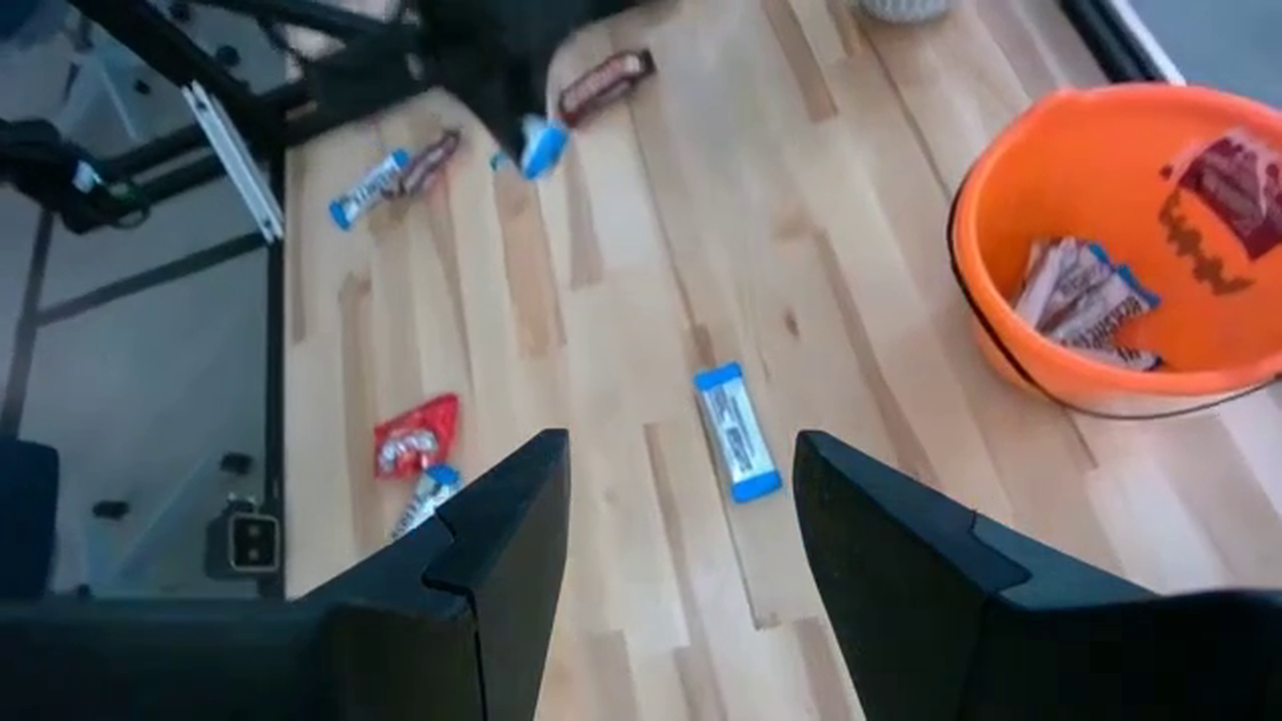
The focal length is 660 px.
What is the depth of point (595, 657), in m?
0.444
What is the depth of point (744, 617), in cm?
42.7
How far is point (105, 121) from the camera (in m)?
2.175
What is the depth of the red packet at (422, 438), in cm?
51.8
